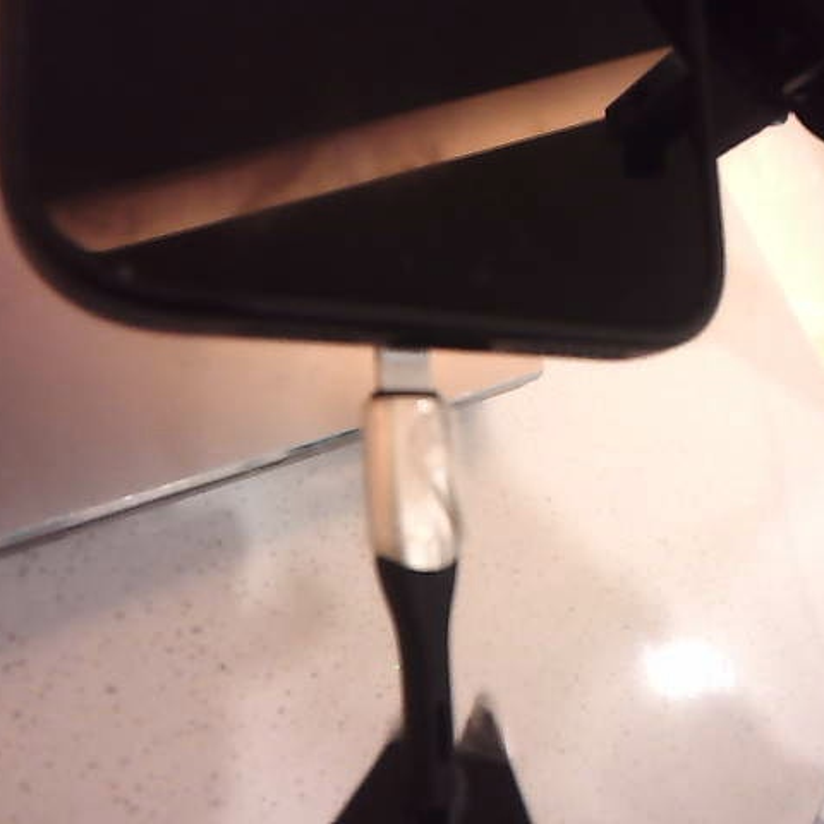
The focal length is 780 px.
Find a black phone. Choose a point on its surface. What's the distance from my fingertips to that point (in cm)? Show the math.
Where the fingertips would meet: pixel (448, 726), depth ~ 9.5 cm
Black phone: pixel (393, 172), depth ~ 7.9 cm
Forward = object depth - fingertip depth = 7.9 - 9.5 = -1.6 cm
Right of the fingertips ~ -0.4 cm
Down from the fingertips ~ -6.2 cm
Distance = sqrt(forward**2 + right**2 + down**2) = sqrt((-1.6)**2 + (-0.4)**2 + (-6.2)**2) = 6.4 cm
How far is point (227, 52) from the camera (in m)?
0.074
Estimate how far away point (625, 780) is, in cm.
24.8
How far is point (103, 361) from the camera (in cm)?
16.5
